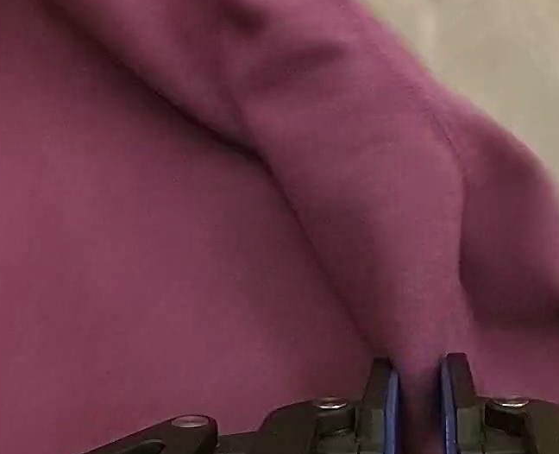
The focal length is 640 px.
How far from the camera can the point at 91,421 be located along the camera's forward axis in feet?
0.556

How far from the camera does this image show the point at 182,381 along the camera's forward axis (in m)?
0.180

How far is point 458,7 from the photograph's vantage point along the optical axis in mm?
403

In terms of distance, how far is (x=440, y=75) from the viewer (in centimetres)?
34.3

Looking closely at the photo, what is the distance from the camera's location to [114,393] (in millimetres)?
176

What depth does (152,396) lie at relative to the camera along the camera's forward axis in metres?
0.175
